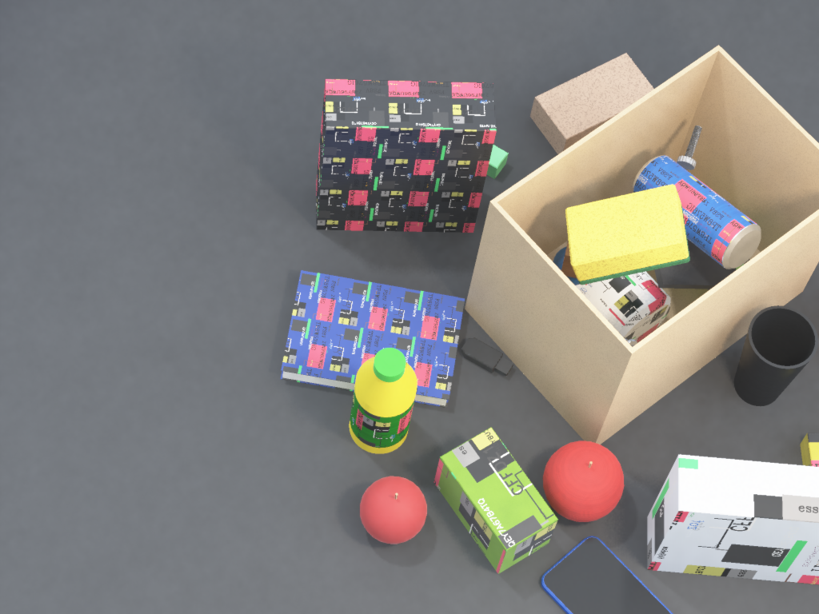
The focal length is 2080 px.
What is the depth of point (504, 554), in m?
1.974
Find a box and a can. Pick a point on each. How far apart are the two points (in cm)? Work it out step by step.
Box: pixel (588, 101), depth ≈ 223.5 cm
Can: pixel (704, 213), depth ≈ 203.9 cm
Gap in the image plane ≈ 16.1 cm
Depth gap = 223.5 − 203.9 = 19.6 cm
Distance = √(gap in the image plane² + depth gap²) = √(16.1² + 19.6²) = 25.4 cm
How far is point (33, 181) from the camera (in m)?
2.177
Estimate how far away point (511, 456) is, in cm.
200.7
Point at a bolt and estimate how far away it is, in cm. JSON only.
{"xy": [692, 146], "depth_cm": 210.2}
